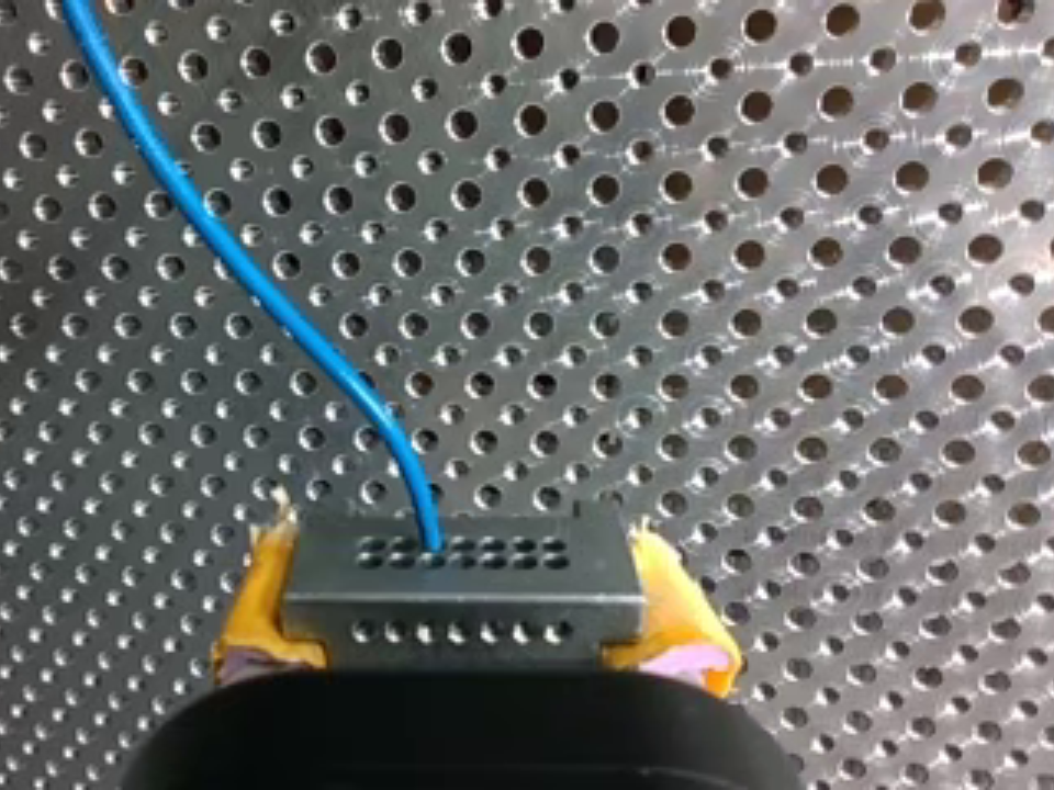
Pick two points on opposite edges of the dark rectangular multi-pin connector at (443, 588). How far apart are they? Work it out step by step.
Actual size: about 4.0 cm
Edge pixels: (284, 593), (636, 584)
Size in pixels = sqrt((636 - 284)^2 + (593 - 584)^2) = 352 px
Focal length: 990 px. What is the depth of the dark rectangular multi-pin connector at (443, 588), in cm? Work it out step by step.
Depth = focal length * actual size / size in pixels = 990 * 4.0 / 352 = 11.2 cm
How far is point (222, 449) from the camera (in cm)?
34.7
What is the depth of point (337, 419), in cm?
33.3
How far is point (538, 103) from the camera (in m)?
0.277
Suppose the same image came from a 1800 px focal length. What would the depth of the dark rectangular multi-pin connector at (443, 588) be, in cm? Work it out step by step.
Depth = focal length * actual size / size in pixels = 1800 * 4.0 / 352 = 20.5 cm
